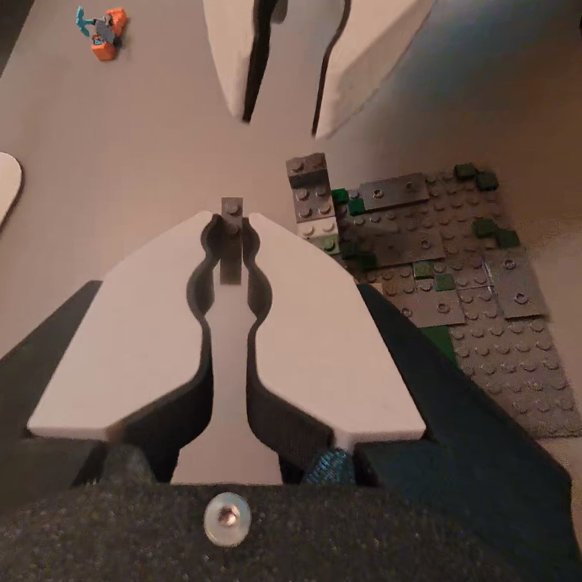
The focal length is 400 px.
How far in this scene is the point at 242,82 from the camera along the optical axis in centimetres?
11.5

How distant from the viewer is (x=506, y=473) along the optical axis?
0.222 ft

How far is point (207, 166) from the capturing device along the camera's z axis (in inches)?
9.64

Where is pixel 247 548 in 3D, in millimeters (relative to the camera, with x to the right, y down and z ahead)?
(-6, 30, 51)

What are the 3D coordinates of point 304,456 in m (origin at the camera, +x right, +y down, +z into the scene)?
(0.001, 0.028, 0.075)

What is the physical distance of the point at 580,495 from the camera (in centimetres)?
18.9

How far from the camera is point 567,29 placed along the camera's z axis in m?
0.230

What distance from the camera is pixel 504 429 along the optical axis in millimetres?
74

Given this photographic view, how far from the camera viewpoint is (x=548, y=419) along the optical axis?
0.639ft

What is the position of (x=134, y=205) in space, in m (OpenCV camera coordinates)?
(-0.107, -0.059, 0.247)

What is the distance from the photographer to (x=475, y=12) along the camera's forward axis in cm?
24.1

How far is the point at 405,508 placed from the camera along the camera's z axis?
2.25 inches
